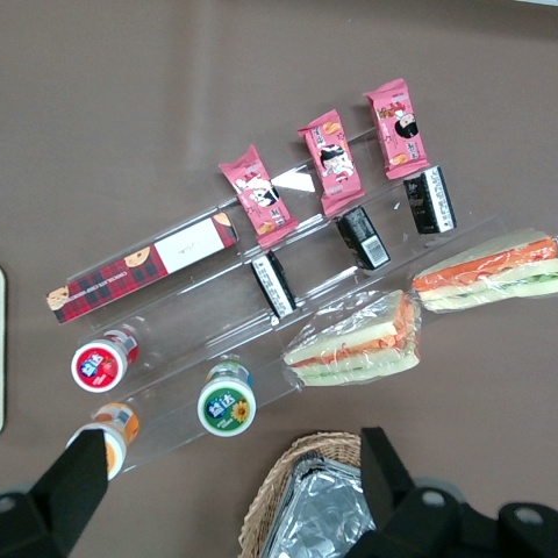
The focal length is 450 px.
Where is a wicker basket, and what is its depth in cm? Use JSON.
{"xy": [342, 446], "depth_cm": 62.3}
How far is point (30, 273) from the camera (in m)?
0.64
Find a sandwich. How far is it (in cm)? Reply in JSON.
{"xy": [517, 264], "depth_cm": 42.9}
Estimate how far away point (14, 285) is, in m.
0.64
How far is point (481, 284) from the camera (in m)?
0.45
